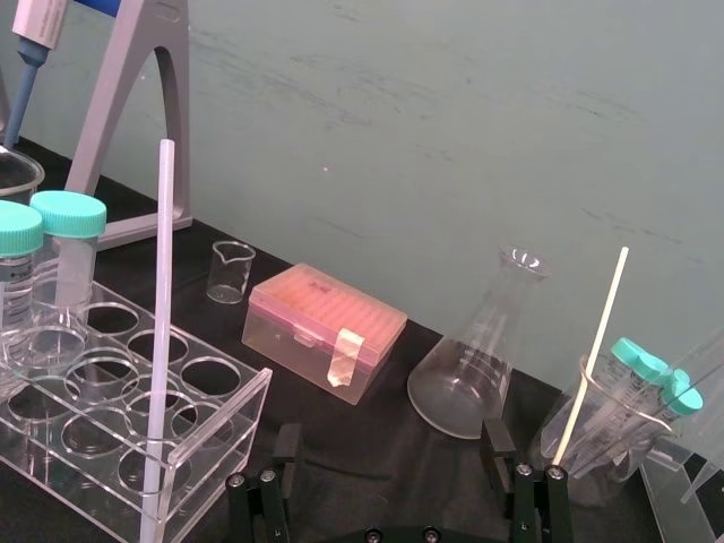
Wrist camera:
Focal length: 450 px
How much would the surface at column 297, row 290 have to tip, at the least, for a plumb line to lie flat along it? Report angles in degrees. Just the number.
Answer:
88
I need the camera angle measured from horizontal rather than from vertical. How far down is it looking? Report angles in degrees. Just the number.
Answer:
25
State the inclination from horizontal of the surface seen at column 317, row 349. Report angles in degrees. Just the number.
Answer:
85
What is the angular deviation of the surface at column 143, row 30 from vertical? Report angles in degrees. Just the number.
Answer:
1
